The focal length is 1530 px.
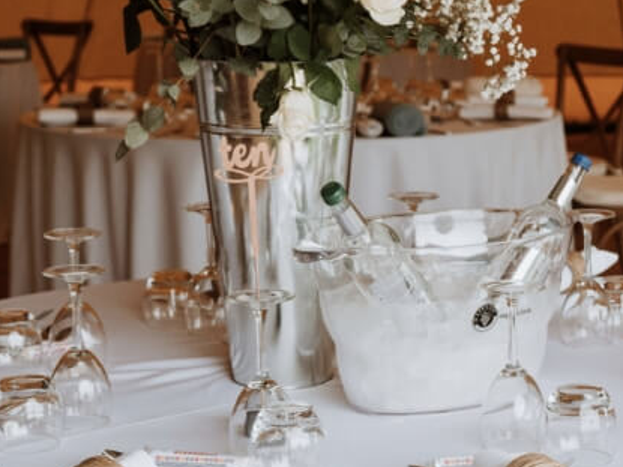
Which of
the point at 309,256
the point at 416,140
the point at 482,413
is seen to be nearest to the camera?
the point at 482,413

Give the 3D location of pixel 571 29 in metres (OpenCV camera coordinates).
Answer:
(1.83, -1.44, 10.65)

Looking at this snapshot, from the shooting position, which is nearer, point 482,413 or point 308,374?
point 482,413

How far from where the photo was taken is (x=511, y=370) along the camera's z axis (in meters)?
1.78

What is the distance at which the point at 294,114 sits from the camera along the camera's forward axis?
204 cm

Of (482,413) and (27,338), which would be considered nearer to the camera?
(482,413)

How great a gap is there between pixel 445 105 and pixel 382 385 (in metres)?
3.83

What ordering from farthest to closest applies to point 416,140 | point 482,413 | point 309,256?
point 416,140 > point 309,256 > point 482,413

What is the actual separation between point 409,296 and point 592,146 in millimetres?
8401

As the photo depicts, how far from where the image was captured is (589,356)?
7.40 ft

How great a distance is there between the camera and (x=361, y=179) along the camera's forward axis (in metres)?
5.04

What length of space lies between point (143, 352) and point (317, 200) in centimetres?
42

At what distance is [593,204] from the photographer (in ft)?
18.6

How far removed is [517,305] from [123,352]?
81 centimetres

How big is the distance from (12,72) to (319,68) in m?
6.21

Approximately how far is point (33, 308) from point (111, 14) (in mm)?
8200

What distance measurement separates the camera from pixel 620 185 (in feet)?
19.2

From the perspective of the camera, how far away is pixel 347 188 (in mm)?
2085

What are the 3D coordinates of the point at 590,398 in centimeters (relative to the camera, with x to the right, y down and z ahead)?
(33, 20, 179)

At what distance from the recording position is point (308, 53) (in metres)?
2.01

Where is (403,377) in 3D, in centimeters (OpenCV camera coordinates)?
(12, 19, 198)

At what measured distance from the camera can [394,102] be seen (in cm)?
533
